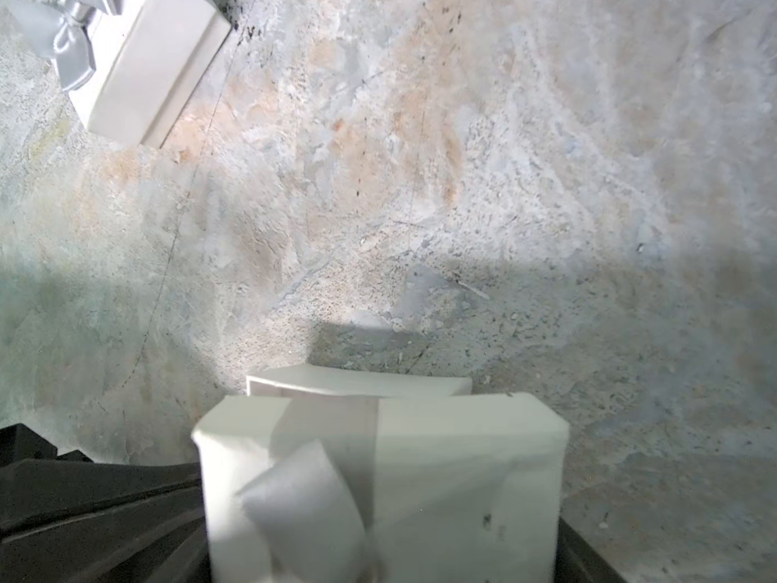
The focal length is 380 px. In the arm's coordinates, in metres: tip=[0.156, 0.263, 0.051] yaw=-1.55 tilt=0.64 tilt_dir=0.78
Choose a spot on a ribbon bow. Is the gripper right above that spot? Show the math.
Ribbon bow: pixel (52, 26)
Spot straight below the gripper: (377, 535)
Offset right in the image ≈ -0.169 m
Offset up in the image ≈ 0.173 m
Image right, in the arm's axes = (cos(yaw), sin(yaw)) = (cos(-1.55), sin(-1.55)) = (0.021, -1.000)
Image up, in the arm's axes = (-sin(yaw), cos(yaw)) = (1.000, 0.021)
Move = offset right × image right + offset up × image up = -0.169 × (0.021, -1.000) + 0.173 × (1.000, 0.021) = (0.169, 0.173) m
Target = tip + move = (0.156, 0.263) + (0.169, 0.173) = (0.325, 0.436) m
Length of the move = √(0.169² + 0.173²) = 0.242 m
Lined up (within 0.02 m)? 0.242 ≥ 0.02, so no
